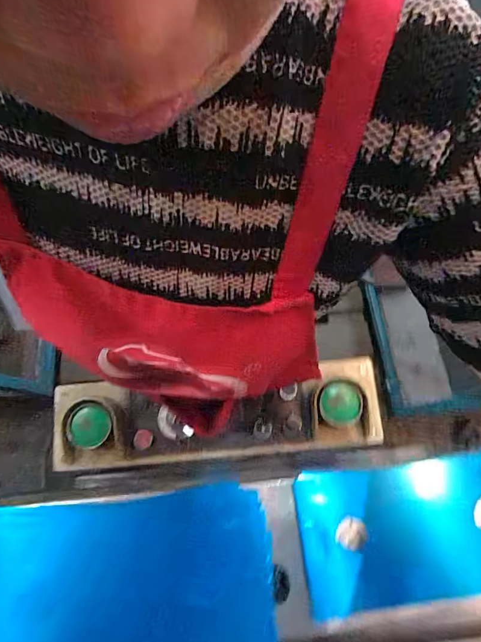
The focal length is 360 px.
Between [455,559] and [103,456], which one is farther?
[103,456]

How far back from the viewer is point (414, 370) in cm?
130.0

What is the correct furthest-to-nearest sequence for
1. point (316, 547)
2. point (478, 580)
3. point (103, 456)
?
point (103, 456)
point (316, 547)
point (478, 580)

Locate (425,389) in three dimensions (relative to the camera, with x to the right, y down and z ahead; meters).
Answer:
(0.644, 0.240, 1.265)

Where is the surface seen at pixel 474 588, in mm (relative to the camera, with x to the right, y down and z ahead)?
(267, 306, 413)

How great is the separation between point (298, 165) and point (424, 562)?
0.508 metres

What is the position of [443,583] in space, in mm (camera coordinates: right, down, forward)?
(242, 313, 432)

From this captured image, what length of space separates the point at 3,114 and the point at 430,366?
1.373m

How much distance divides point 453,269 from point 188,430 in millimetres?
473

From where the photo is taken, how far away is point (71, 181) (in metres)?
0.203

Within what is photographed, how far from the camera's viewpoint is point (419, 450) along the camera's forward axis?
0.728 m

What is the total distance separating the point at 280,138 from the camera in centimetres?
17.5

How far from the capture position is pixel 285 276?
0.233m

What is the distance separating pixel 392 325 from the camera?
1367 millimetres

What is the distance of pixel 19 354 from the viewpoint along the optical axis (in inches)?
47.04

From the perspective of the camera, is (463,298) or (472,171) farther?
(463,298)

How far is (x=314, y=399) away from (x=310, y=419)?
3.5 centimetres

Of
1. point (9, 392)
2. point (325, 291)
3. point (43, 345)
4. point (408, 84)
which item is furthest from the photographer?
point (9, 392)

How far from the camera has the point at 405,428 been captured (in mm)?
1256

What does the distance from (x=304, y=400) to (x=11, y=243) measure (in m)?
0.486

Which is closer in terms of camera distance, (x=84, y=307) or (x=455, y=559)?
(x=84, y=307)

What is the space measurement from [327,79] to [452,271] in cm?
11.8

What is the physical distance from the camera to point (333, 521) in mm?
506
